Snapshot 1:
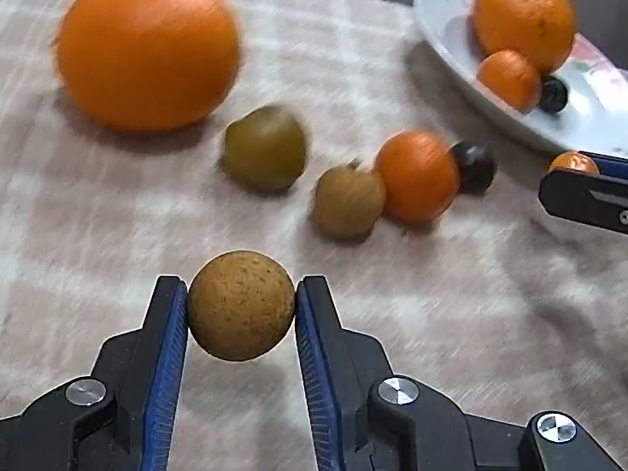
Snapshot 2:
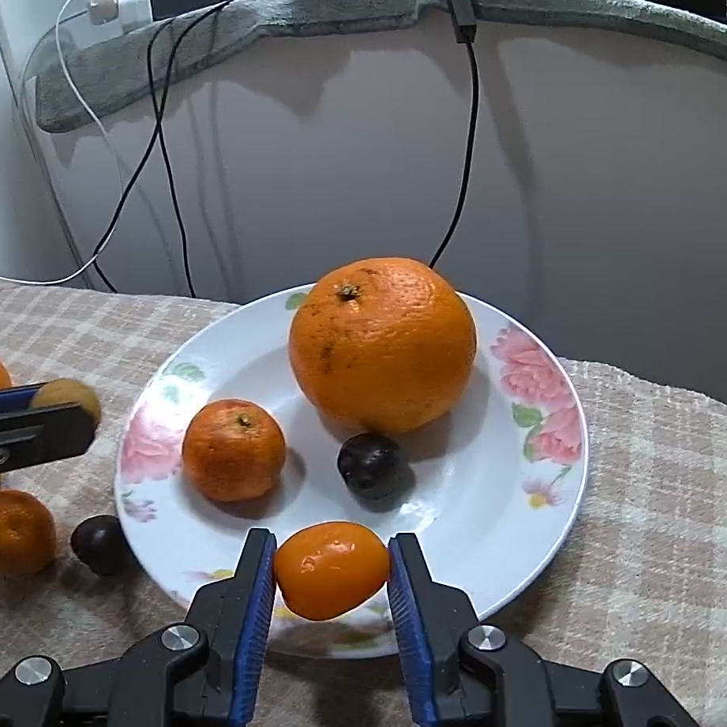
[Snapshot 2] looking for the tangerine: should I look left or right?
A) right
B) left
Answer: B) left
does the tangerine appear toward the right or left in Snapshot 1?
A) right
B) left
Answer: B) left
